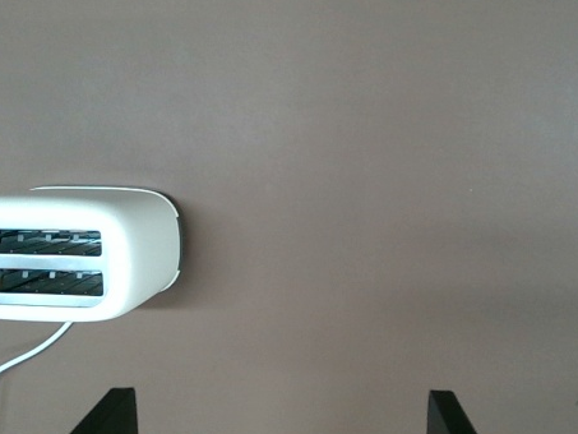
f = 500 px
Depth estimate for pixel (207,111), please. Tell me briefly.
Roughly 63.7 cm from the viewpoint.
Camera distance of pixel (525,372)? Tell me briefly.
62.9 cm.
Give the depth of pixel (369,331) relative to the camera. Tell me briefly.
Its depth is about 64.5 cm.
Estimate the distance from the camera to pixel (81,146). Tell me briefly.
Estimated at 65.9 cm.
Looking at this photo, what's the depth of pixel (361,332)? Tell me briefly.
Roughly 64.6 cm from the viewpoint.
Give the depth of pixel (317,227) relative to the camera. Tell me briefly.
Approximately 63.8 cm.
how far between pixel (317,227) and pixel (206,428)
Tell me briefly.
roughly 32.1 cm
